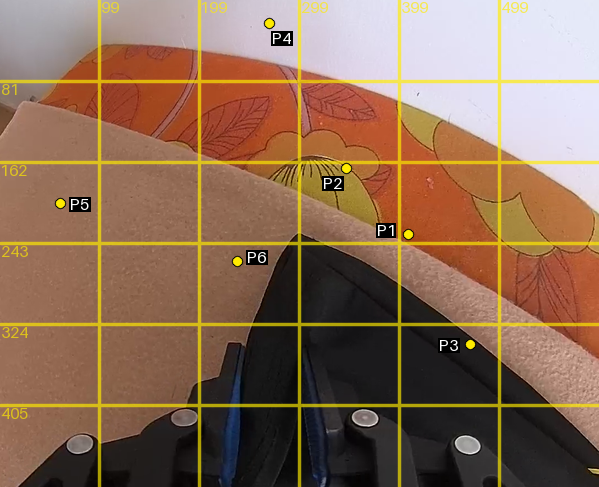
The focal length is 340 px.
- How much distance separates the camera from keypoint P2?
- Estimated at 17.0 centimetres.
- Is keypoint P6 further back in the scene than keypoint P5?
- No.
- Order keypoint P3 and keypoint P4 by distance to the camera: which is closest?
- Looks like keypoint P3.
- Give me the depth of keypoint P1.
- Approximately 15.4 centimetres.
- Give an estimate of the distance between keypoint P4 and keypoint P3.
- Roughly 19.8 centimetres.
